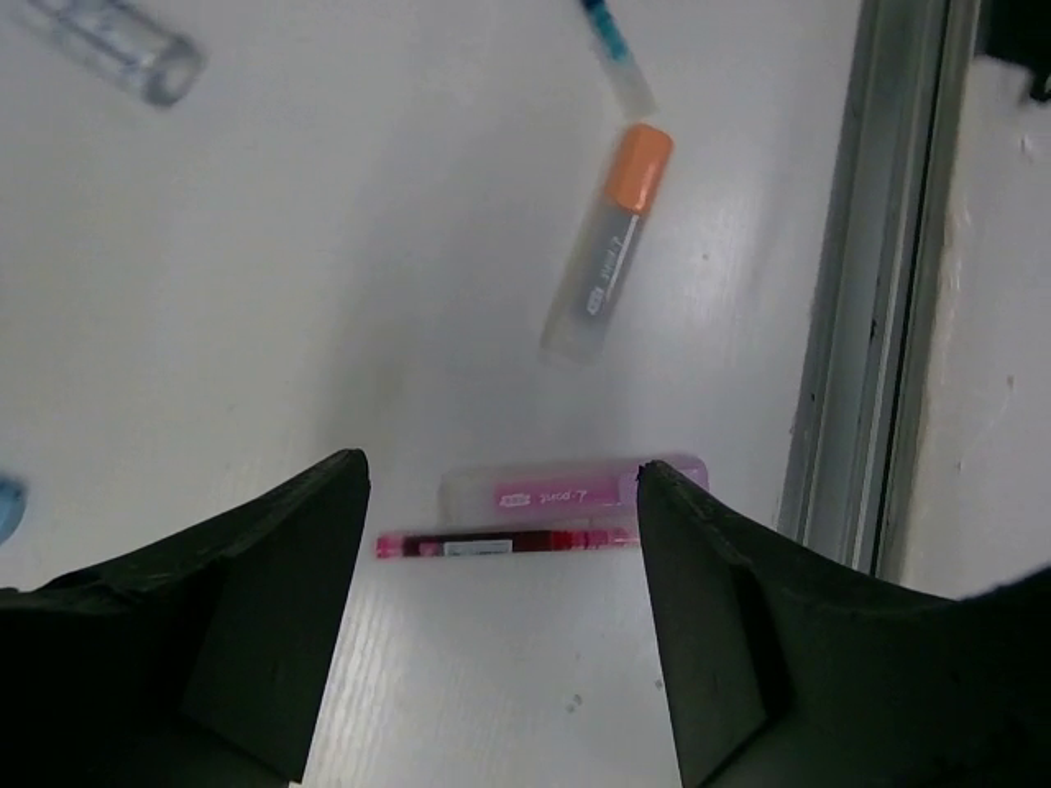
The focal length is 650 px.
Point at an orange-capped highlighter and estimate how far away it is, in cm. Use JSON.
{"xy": [593, 286], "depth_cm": 30.5}
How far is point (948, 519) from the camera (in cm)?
32.0
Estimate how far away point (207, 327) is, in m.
0.277
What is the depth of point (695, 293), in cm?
31.4
